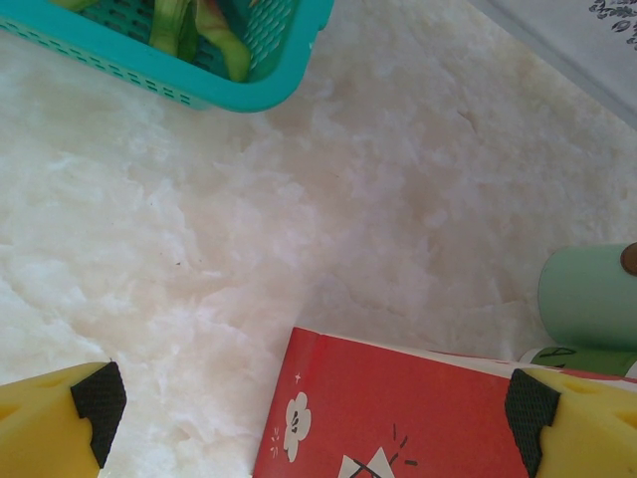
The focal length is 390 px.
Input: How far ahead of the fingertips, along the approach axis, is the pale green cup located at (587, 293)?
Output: About 0.217 meters along the axis.
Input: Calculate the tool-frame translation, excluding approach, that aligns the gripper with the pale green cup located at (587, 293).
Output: You'd move 0.238 meters to the right and 0.116 meters down.
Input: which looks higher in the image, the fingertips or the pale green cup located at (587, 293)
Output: In the image, the pale green cup located at (587, 293) appears higher than the fingertips.
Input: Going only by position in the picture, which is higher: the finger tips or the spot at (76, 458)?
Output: In the picture, the finger tips appear higher than the spot at (76, 458).
